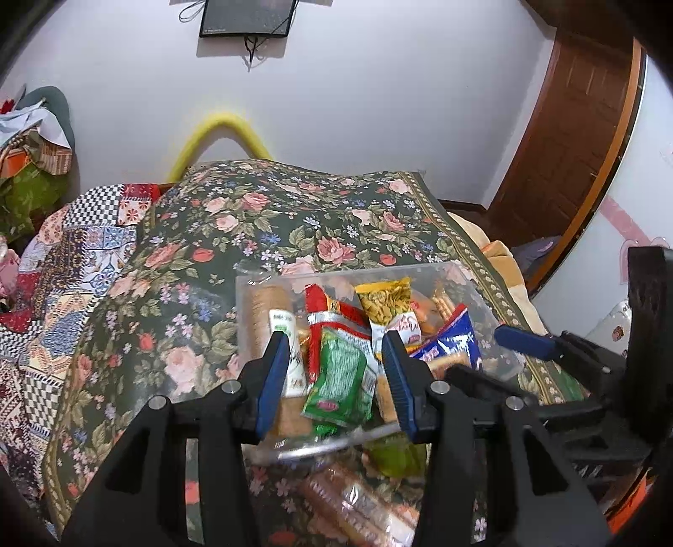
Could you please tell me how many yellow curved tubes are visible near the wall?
There is one yellow curved tube near the wall.
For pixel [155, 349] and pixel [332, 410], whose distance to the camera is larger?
Pixel [155, 349].
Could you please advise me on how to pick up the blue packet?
Please grip it gently by its sides and lift it slowly, so that the soft wrapper and its contents aren't crushed.
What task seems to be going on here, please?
It seems that packaged food items are being moved into or out of a container with a gripper.
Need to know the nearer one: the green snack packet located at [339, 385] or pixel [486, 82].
The green snack packet located at [339, 385].
